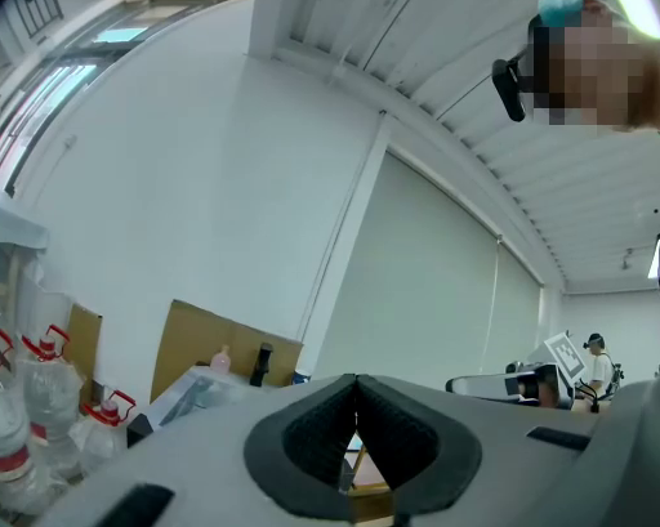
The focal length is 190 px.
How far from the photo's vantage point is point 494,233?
72.29 inches

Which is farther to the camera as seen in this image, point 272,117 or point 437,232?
point 437,232

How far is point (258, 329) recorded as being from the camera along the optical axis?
0.829 metres

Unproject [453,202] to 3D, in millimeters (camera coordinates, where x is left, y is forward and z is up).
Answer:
(-1217, 1694, 635)

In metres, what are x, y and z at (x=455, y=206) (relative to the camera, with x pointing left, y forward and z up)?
(-1.250, 1.698, 0.600)

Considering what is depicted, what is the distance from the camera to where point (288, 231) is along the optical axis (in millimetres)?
964

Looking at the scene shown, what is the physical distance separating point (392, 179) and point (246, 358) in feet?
5.167

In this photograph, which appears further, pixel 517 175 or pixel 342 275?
pixel 517 175

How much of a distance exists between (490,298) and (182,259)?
256.0 cm

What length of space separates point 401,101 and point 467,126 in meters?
0.637

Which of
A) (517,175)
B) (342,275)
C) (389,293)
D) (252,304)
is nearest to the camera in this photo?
(252,304)

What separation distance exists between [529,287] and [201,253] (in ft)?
12.515

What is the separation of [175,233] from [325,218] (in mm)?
738

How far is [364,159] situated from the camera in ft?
3.967

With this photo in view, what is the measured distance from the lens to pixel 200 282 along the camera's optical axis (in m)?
0.796

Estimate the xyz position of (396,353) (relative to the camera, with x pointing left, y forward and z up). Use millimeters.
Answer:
(-452, 1208, -627)

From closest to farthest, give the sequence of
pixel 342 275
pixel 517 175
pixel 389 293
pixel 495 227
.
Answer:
pixel 342 275 → pixel 389 293 → pixel 517 175 → pixel 495 227

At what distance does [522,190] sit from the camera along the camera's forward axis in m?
1.516

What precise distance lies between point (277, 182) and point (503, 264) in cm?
257.4

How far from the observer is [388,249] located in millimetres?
1338

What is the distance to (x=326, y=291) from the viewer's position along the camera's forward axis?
0.932 meters

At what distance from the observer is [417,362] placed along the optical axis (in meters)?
1.242
